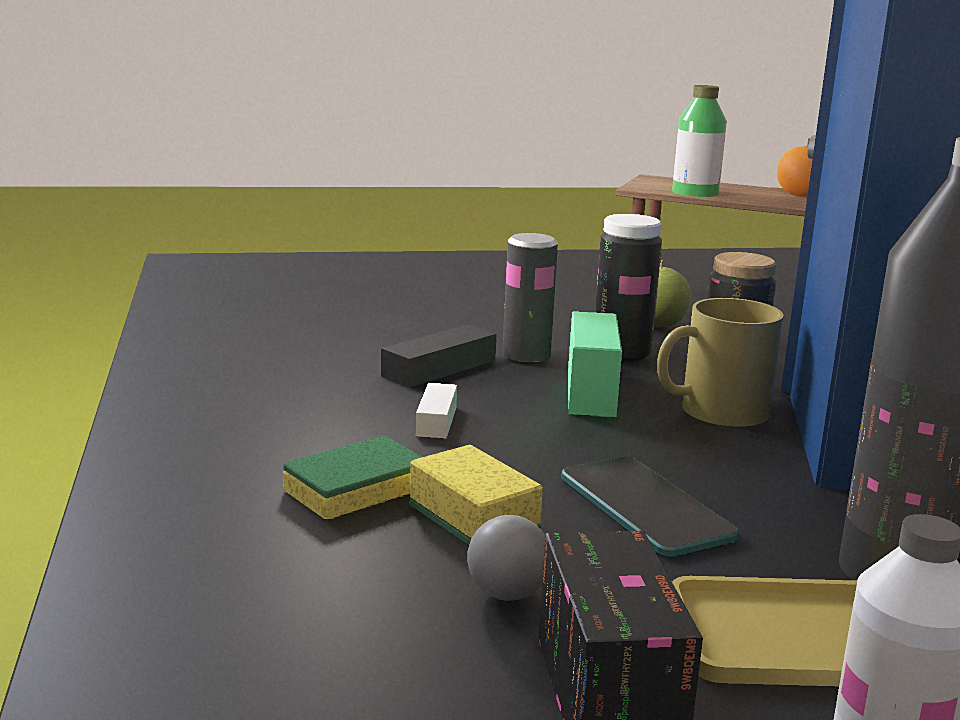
In the real scene, the ball at (507,557) and the bottle at (700,145) are separated by 767 mm, point to point.
In camera coordinates, the bottle at (700,145) has a depth of 1347 mm.
Comparing the sponge at (350,477) with the ball at (507,557), the nearer to the camera is the ball.
The camera's distance to point (623,441) comes out to 1025 mm.
In camera coordinates, point (474,414) has a depth of 1073 mm.
From the lens, point (620,210) is about 5072 mm away.
